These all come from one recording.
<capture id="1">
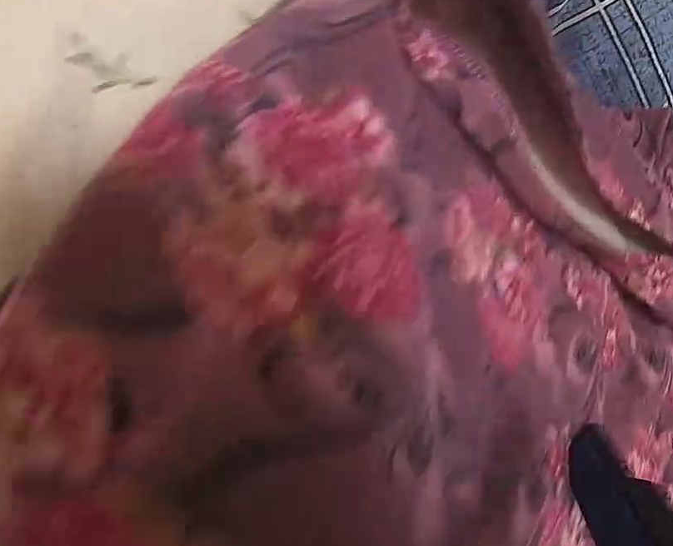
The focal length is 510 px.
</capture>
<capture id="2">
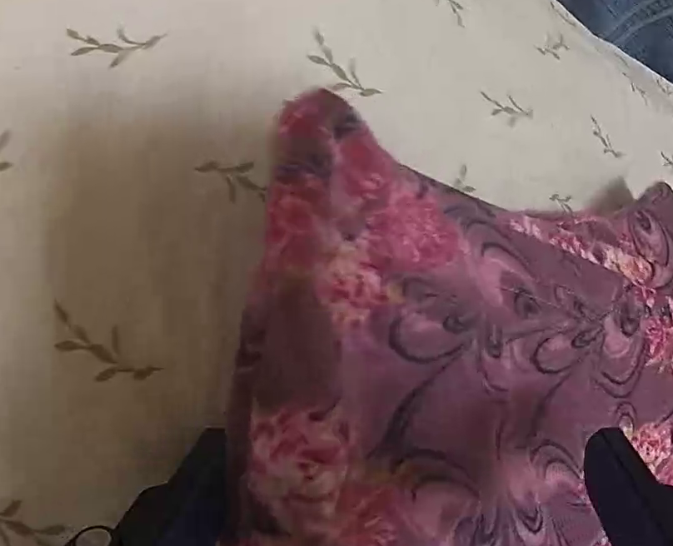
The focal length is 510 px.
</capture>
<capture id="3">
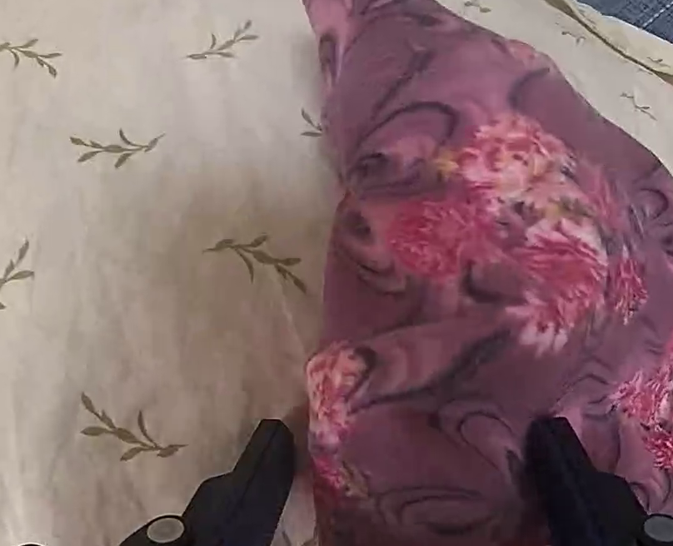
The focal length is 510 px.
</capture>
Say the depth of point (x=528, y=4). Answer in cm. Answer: approx. 24.3 centimeters
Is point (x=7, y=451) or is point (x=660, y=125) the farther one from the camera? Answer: point (x=660, y=125)
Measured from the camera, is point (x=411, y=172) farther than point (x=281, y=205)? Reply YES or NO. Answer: NO
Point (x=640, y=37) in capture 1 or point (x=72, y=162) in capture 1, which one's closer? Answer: point (x=72, y=162) in capture 1
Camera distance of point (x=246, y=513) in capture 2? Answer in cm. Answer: approx. 10.0 centimeters
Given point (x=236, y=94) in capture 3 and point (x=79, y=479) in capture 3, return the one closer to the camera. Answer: point (x=79, y=479) in capture 3
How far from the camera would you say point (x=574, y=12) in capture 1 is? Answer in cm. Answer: approx. 24.6 centimeters
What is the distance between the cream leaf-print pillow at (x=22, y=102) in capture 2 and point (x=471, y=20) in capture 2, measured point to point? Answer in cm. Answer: approx. 16.4 centimeters
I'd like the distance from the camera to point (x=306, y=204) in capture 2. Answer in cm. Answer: approx. 11.1 centimeters
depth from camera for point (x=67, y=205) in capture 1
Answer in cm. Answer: approx. 9.8 centimeters
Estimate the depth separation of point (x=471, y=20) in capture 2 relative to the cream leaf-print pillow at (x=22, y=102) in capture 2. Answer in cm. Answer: approx. 8.0 centimeters
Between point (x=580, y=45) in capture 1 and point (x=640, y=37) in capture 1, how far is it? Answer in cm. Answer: approx. 3.9 centimeters
